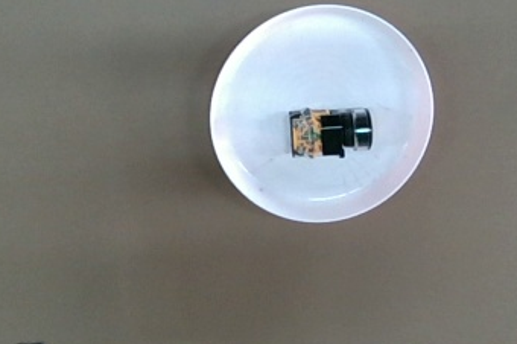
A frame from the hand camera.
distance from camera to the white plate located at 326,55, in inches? around 19.1 inches
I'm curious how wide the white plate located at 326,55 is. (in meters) around 0.183 meters
